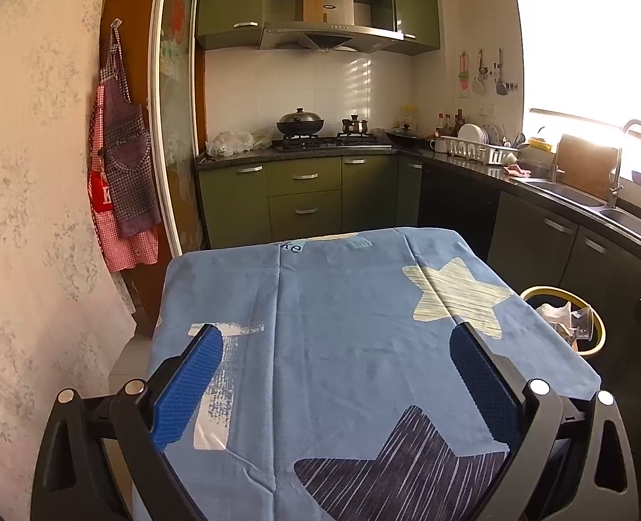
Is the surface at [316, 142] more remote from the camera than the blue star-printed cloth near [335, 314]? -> Yes.
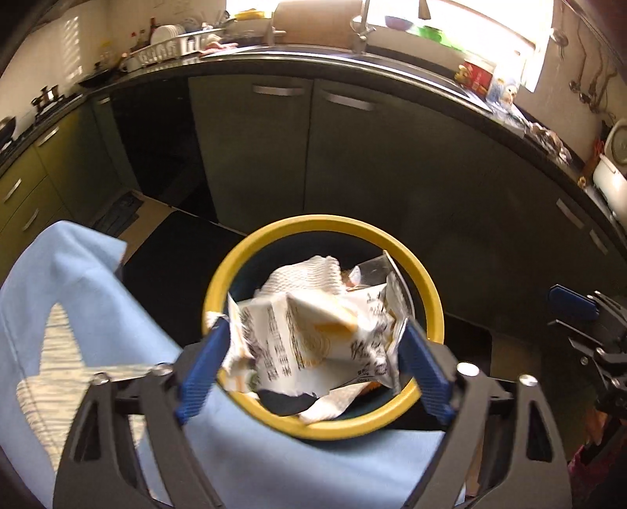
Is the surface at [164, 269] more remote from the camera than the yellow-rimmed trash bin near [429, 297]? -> Yes.
